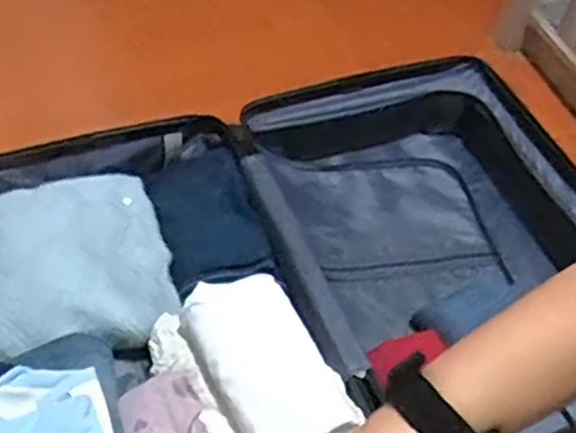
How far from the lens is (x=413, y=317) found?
3.105 feet

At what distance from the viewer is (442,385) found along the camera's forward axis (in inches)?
13.85

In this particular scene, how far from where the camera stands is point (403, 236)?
3.484 ft

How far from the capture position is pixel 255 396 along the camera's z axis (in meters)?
0.76

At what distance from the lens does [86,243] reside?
2.972ft

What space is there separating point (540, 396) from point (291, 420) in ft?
1.46

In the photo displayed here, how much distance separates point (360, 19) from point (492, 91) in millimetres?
536

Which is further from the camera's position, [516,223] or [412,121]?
[412,121]

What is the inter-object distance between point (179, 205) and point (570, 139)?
691mm

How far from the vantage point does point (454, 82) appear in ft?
3.62

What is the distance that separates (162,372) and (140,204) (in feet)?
0.72

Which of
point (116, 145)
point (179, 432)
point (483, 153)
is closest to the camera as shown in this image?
point (179, 432)

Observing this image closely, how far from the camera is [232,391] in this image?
0.77 m

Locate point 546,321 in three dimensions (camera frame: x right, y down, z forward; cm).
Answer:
(11.9, 4.9, 34.9)

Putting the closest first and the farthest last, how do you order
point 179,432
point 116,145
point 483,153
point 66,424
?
point 66,424, point 179,432, point 116,145, point 483,153

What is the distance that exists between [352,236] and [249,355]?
12.26 inches

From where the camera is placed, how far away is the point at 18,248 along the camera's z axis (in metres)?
0.90

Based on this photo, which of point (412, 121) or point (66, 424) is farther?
point (412, 121)

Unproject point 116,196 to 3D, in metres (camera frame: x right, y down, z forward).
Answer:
(-0.218, -0.025, 0.944)

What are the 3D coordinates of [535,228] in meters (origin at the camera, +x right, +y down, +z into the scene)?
(0.341, 0.017, 1.045)

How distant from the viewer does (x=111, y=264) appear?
2.924ft

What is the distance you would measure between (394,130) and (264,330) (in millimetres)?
538

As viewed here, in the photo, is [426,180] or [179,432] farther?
[426,180]
